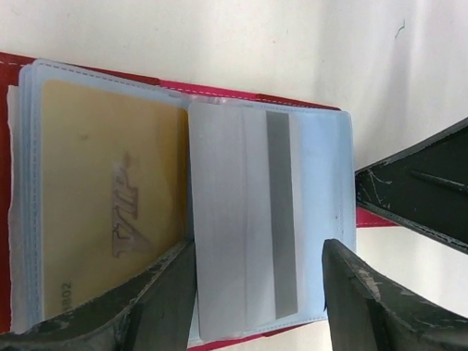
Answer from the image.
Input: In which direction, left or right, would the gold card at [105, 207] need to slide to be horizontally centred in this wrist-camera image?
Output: right
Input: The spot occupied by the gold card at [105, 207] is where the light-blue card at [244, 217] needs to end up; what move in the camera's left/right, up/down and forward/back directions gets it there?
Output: left 0.041 metres, up 0.004 metres and back 0.030 metres
